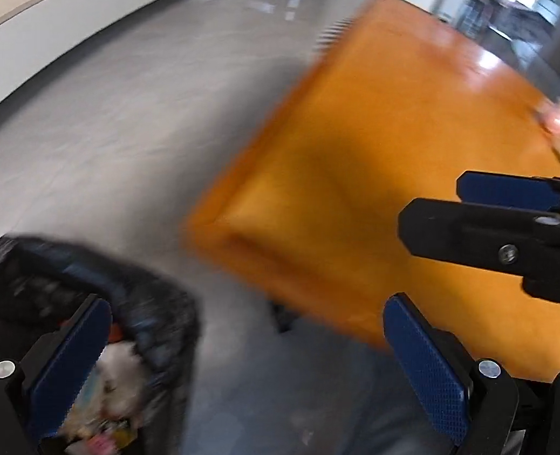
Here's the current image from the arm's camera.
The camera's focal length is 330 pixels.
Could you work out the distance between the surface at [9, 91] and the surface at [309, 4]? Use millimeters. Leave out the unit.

1551

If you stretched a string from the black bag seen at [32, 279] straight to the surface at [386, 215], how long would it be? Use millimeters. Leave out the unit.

468

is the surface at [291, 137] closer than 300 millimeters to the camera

yes

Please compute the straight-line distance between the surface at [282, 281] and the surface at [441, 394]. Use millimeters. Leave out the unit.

115

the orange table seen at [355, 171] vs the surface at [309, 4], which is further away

surface at [309, 4]

